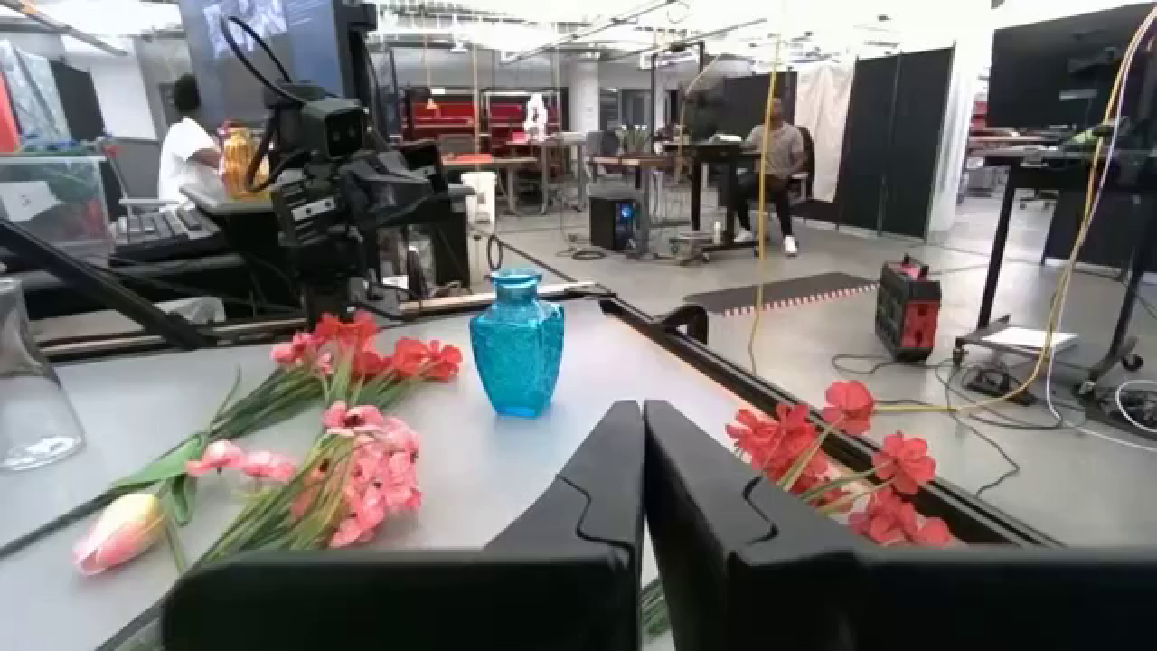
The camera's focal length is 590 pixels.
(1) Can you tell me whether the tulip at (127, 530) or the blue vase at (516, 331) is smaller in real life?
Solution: tulip
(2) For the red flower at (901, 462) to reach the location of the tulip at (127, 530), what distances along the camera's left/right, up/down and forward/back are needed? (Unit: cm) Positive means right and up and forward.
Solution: (-46.4, -4.4, 0.9)
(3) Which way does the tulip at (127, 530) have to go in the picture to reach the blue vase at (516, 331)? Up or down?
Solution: up
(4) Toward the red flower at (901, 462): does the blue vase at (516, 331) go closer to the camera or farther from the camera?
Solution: closer
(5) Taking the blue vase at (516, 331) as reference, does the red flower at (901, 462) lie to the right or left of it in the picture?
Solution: right
